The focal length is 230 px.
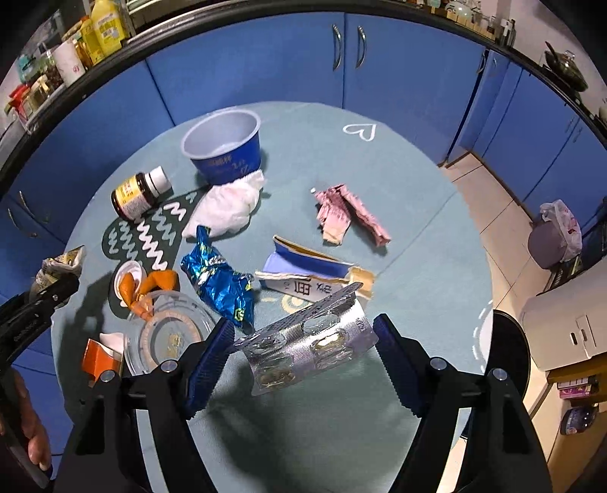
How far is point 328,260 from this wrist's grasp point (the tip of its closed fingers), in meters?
0.051

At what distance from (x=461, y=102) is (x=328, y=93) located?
0.702m

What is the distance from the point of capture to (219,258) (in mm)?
169

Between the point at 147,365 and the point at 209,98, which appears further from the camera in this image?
the point at 209,98

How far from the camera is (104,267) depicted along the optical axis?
199 mm

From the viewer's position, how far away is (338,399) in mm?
140

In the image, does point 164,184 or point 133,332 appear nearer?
point 133,332

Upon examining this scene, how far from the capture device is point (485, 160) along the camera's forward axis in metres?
1.011

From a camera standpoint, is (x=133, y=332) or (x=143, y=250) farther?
(x=143, y=250)

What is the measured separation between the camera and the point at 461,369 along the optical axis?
13.8 cm

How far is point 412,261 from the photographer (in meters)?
0.181

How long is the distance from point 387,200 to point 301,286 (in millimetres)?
122

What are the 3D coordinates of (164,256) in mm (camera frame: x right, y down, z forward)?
(-134, -1, 198)

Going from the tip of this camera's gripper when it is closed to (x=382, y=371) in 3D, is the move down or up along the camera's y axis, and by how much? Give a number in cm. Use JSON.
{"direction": "down", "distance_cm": 4.5}

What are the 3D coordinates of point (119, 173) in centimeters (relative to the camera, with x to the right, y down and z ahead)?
(-30.3, -13.9, 27.7)

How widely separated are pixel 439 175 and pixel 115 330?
0.388 meters

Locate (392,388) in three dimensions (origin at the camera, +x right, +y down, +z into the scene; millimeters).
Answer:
(64, 94, 140)

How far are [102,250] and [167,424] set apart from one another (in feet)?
0.899

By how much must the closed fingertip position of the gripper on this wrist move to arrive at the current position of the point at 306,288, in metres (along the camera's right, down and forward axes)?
(0.001, -0.015, 0.032)

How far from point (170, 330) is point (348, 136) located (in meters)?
0.284

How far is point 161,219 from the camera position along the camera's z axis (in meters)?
0.219

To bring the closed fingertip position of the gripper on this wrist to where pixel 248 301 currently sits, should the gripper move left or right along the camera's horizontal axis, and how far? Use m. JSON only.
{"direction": "left", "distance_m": 0.039}

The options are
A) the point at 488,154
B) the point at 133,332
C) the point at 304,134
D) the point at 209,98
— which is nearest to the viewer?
the point at 133,332

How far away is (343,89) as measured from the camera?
0.428m

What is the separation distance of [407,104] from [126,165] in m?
0.745

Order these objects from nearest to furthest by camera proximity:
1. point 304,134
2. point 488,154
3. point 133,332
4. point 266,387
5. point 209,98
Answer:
point 266,387, point 133,332, point 304,134, point 209,98, point 488,154

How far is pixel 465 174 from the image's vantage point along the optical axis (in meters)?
1.019
